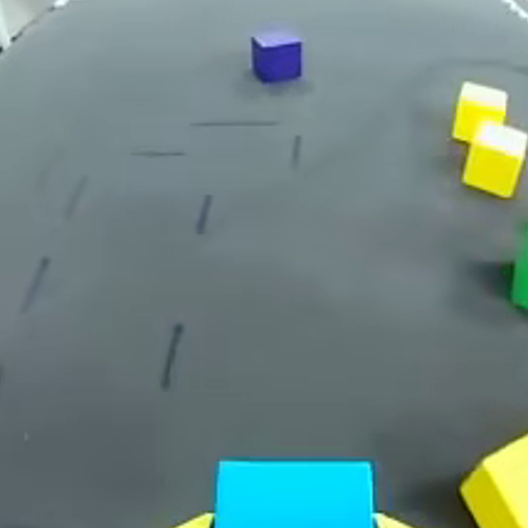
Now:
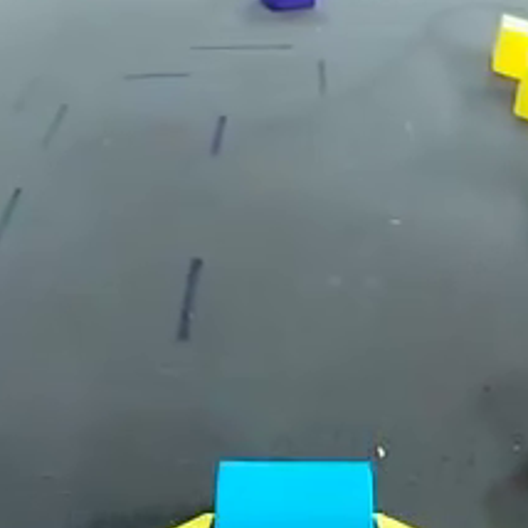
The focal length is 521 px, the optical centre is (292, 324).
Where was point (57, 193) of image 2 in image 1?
[76, 264]
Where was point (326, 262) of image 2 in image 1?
[276, 329]
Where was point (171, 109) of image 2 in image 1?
[168, 188]
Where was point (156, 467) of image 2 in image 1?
[141, 479]
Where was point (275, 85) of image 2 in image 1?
[255, 163]
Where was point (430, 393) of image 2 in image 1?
[342, 434]
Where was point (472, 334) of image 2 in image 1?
[384, 388]
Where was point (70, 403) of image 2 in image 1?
[83, 432]
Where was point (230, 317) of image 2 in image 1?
[200, 371]
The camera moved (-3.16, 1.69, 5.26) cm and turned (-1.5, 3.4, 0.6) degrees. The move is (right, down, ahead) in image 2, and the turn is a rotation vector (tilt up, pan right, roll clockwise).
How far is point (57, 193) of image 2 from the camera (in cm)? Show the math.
Match in image 1: (76, 264)
Lens distortion: too large to triangulate
Estimated depth ≈ 19.3 cm
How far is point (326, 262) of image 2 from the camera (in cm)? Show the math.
Match in image 1: (276, 329)
Lens distortion: small
Corrected for the turn = (276, 329) rotated by (1.5, -3.4, -0.6) degrees = (245, 316)
Disparity in x = 245 − 326 = -81 px
Pixels from centre = 245 − 292 = -47 px
Depth = (focal length × move right − pixels from centre × move ahead) ÷ disparity = (521 × (-3.16) − (-47) × 5.26) ÷ (-81) = (-1646.36 − (-247.22)) ÷ (-81) = -1399.14 ÷ (-81) = 17.3 cm
